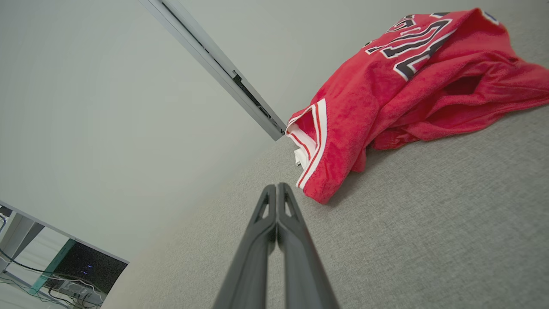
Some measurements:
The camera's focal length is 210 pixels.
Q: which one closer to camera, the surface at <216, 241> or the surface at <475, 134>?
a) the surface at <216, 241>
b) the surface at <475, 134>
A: b)
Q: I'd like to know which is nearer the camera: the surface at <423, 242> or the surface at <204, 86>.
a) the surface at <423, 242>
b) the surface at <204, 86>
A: a)
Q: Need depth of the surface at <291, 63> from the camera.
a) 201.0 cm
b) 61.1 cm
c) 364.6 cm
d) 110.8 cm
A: b)
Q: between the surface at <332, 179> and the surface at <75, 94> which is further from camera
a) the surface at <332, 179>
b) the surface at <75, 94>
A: b)
